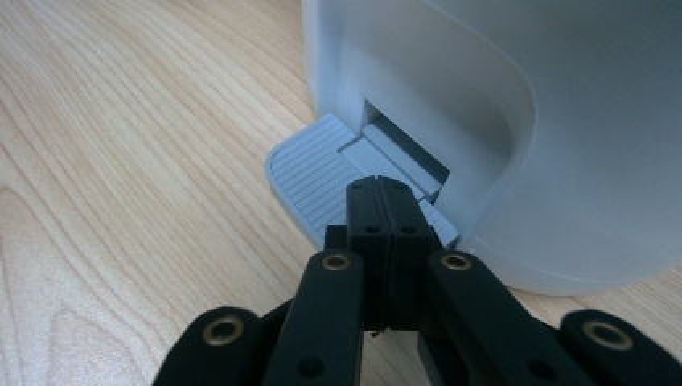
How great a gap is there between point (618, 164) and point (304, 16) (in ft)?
0.350

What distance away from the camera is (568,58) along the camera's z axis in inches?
2.25

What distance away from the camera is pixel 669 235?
3.07 inches

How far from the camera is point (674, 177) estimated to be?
2.53 inches

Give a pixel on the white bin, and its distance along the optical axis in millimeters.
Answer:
[501,121], 78 millimeters

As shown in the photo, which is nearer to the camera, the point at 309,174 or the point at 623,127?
the point at 623,127

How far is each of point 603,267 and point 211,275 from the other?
11.3 cm

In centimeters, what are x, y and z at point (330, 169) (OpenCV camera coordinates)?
(-0.4, -0.8, 12.8)

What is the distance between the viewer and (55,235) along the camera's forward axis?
0.384 ft

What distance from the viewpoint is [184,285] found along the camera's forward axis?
11.1 centimetres

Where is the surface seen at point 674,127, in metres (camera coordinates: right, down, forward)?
(0.055, -0.011, 0.057)

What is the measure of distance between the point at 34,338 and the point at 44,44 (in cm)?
15.7

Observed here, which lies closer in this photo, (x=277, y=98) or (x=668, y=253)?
(x=668, y=253)

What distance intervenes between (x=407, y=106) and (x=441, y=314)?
65 mm

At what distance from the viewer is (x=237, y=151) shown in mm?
145

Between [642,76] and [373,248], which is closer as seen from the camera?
[642,76]

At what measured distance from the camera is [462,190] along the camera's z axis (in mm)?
106

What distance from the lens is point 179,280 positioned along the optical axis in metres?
0.111
